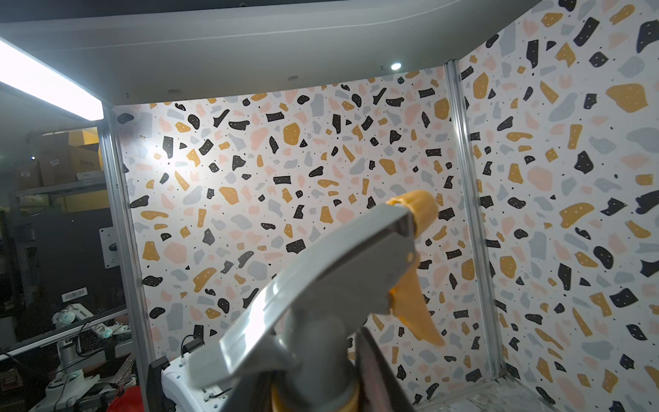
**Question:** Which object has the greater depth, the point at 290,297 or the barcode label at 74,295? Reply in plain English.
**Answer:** For the point at 290,297 versus the barcode label at 74,295, the deeper object is the barcode label at 74,295.

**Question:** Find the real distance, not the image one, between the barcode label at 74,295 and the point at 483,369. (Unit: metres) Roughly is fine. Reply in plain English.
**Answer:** The Euclidean distance from the barcode label at 74,295 to the point at 483,369 measures 1.26 m.

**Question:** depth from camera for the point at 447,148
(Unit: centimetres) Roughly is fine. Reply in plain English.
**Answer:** The camera sees the point at 447,148 at a depth of 85 cm.

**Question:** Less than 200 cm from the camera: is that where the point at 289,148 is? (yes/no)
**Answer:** Yes

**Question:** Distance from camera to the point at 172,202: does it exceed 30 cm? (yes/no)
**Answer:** Yes

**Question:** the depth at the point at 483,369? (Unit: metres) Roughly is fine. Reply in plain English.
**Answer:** Seen from the camera, the point at 483,369 lies at a depth of 0.87 m.

